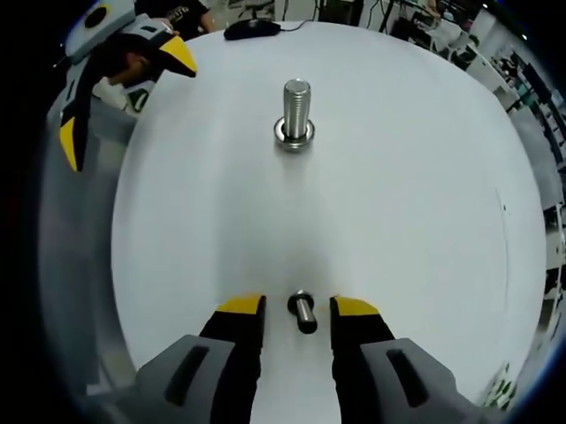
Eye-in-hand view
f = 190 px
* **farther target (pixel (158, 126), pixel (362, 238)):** Pixel (158, 126).
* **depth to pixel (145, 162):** 6.6 in.
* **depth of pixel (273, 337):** 5.2 in.
